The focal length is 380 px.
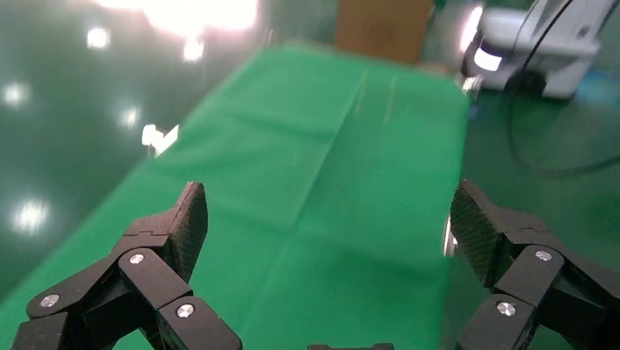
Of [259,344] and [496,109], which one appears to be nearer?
[259,344]

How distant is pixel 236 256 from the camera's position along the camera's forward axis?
616mm

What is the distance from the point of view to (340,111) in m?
0.93

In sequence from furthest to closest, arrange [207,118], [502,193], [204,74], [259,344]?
[204,74] > [502,193] > [207,118] > [259,344]

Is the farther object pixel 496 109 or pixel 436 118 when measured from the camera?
pixel 496 109

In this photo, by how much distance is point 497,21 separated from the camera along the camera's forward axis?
2.37m

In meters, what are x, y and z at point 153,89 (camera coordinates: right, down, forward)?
(-0.961, -0.522, 2.315)

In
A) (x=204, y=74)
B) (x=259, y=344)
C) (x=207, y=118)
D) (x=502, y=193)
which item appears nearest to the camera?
(x=259, y=344)

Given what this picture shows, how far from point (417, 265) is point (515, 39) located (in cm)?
209.1

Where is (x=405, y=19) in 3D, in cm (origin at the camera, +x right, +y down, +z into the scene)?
(43.9, -71.9, 176.3)

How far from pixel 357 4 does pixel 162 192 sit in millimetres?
1427

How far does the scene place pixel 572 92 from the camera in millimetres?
2339

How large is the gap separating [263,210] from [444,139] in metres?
0.47

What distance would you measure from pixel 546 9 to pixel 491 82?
0.47m

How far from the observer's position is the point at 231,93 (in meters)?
0.95

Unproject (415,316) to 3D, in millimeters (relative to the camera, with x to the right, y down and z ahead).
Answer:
(158, 211, 572)

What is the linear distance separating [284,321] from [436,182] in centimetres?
42.0

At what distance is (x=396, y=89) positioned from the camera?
1.02m

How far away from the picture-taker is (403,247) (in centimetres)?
65.9

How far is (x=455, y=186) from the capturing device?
2.545ft

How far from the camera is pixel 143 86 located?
7.662 ft

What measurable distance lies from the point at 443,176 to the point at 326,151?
0.25 meters

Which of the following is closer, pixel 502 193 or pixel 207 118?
pixel 207 118
